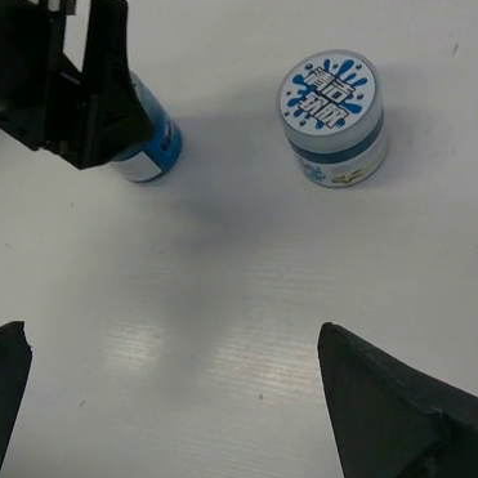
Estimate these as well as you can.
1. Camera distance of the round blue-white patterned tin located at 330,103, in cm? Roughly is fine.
about 31 centimeters
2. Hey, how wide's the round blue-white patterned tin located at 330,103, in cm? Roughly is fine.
about 6 centimeters
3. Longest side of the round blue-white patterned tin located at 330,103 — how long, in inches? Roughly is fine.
about 3 inches
